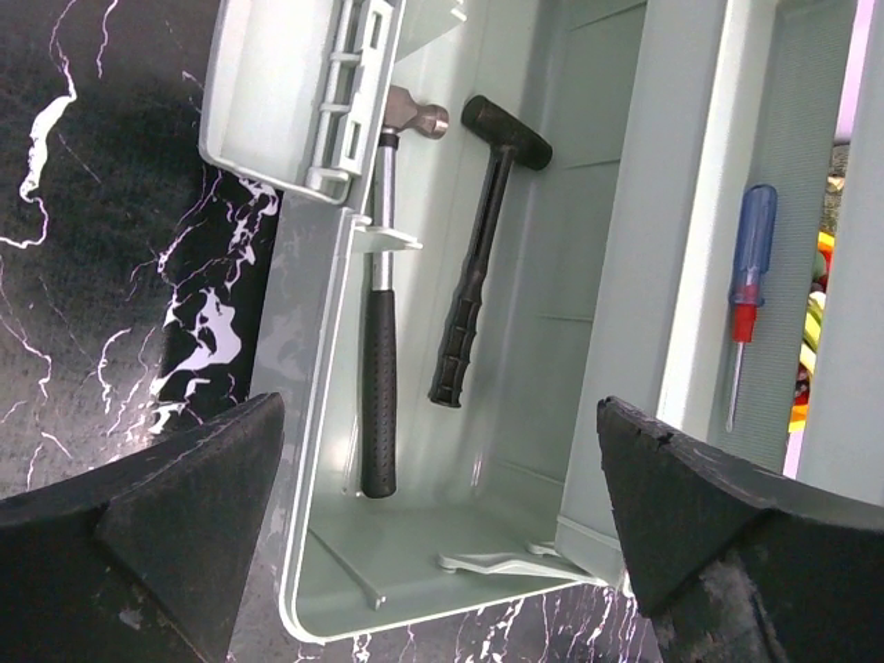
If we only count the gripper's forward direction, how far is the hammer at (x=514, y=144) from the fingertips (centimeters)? Around 25.6 cm.
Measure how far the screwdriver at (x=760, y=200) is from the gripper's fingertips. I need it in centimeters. Around 31.6 cm.
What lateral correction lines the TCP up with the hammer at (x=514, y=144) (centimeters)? Right: 4.8 cm.
